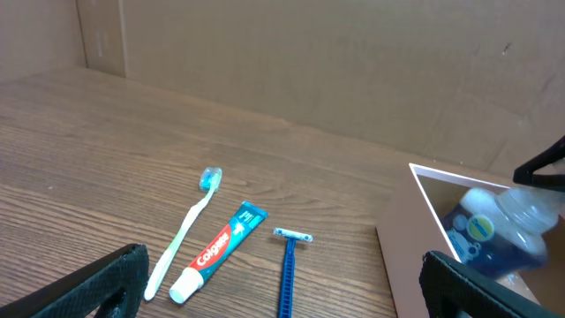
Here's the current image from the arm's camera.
- Side offset from my fingertips to the tube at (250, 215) in cm?
- Left 3.8 centimetres
- Would the tube remain out ahead of the end effector after it moves 30 centimetres forward?
- No
